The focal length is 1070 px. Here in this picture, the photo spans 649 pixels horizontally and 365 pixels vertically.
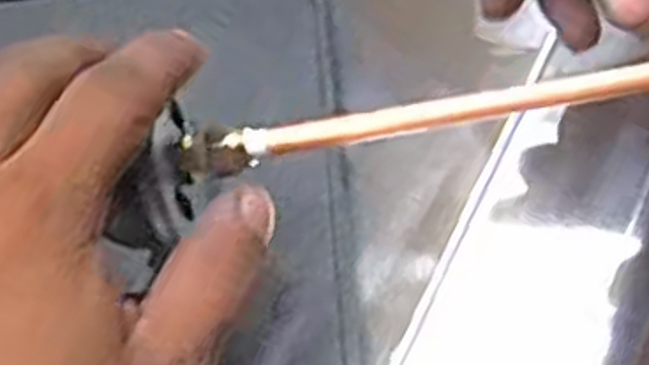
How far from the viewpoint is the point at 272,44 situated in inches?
17.32

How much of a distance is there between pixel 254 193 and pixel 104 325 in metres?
0.062

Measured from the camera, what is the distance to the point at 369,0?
46.2 cm

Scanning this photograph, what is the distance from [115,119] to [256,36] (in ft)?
0.579

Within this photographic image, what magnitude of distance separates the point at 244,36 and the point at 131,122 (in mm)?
174

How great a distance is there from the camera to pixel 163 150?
1.048ft

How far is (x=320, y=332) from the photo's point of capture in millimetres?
370

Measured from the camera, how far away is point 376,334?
37.5cm

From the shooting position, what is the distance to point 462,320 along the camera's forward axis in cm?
72.5

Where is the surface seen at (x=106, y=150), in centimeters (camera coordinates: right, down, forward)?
(-5.1, -0.8, 26.8)

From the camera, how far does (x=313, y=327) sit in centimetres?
37.1

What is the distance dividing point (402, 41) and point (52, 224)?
22.6cm

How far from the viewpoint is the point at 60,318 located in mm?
252

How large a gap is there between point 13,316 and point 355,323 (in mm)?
148

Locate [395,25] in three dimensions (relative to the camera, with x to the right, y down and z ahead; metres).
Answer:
(0.030, -0.067, 0.454)

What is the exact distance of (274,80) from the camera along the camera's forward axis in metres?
0.435

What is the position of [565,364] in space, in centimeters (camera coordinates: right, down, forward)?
(16.0, 12.2, 70.3)
